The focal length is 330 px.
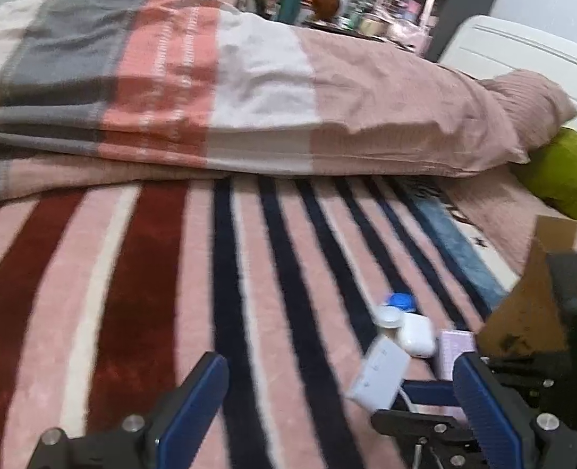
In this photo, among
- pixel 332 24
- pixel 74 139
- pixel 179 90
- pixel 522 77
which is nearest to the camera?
pixel 74 139

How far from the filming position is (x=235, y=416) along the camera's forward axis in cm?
21.6

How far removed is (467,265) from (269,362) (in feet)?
1.211

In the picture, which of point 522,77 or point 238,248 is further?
point 522,77

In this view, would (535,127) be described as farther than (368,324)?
Yes

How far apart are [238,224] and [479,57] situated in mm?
1307

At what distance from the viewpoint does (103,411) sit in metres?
0.188

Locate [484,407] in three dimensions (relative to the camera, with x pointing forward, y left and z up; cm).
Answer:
(7.2, -5.6, -5.0)

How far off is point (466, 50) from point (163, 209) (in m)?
1.437

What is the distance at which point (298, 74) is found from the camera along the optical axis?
479 millimetres

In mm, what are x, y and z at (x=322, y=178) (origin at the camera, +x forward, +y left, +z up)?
(579, -60, 100)

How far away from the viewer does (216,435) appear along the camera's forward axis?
20.0 centimetres

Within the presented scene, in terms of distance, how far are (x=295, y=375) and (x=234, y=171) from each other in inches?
13.77

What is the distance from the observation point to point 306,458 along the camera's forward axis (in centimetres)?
19.9

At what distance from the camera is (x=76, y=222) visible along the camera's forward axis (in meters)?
0.338

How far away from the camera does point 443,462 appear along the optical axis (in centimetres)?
12.4

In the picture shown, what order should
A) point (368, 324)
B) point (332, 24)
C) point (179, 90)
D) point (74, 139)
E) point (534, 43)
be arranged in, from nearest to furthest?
point (368, 324)
point (74, 139)
point (179, 90)
point (534, 43)
point (332, 24)

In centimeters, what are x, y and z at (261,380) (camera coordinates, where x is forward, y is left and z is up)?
(24.7, 2.5, -11.7)

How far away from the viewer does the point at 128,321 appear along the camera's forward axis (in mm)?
259

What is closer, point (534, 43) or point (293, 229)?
point (293, 229)

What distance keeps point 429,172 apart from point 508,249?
0.682ft

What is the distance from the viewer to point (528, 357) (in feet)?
0.595

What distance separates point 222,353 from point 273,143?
31.7 cm
